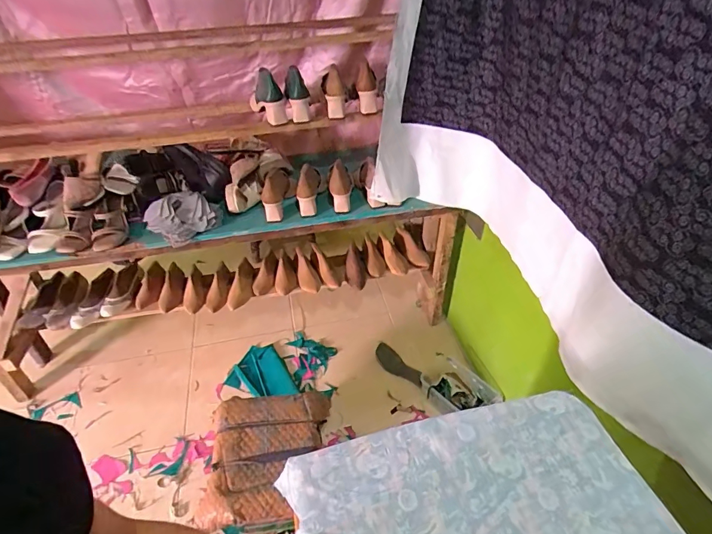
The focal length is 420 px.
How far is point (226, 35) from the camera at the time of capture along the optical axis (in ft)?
3.840

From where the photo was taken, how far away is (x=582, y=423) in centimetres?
65.0

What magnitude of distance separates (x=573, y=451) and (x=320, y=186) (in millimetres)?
998

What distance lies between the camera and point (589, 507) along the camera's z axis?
558 millimetres

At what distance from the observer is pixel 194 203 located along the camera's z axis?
1222 mm

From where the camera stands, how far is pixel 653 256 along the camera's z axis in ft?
2.020

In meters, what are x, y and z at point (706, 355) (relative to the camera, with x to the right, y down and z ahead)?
(0.500, 0.126, 0.600)

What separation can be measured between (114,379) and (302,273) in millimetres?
827

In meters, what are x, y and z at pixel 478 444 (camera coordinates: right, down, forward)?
(0.180, 0.262, 0.620)

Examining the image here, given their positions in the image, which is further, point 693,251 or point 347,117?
point 347,117

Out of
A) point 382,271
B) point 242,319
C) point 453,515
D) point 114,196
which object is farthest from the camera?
point 242,319

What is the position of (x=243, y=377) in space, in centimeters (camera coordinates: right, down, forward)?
(-42.5, 41.6, 159.0)

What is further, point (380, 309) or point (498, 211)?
point (380, 309)

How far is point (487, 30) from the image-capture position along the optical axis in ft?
3.674

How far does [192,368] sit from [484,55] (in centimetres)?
147.6

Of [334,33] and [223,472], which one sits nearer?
[223,472]

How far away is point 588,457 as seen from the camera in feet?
1.985

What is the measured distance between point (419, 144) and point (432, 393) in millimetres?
821

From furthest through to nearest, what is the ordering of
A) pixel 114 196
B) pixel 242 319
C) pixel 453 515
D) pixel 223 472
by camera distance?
pixel 242 319
pixel 114 196
pixel 223 472
pixel 453 515

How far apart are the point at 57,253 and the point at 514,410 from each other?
1248mm

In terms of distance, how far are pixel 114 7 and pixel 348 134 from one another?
79.0 centimetres

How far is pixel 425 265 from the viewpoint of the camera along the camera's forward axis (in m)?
1.642

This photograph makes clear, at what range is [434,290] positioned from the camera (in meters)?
1.646
